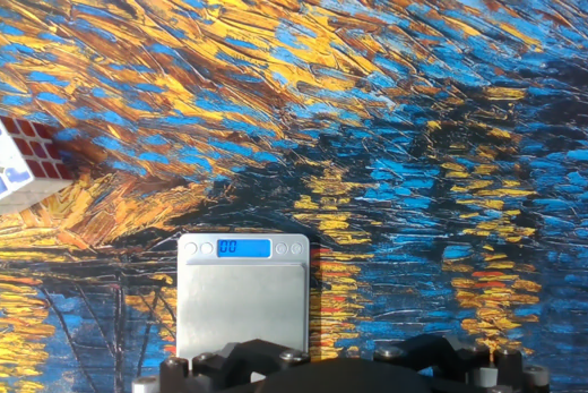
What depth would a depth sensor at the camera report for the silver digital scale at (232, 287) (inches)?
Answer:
Estimated at 16.1 inches.
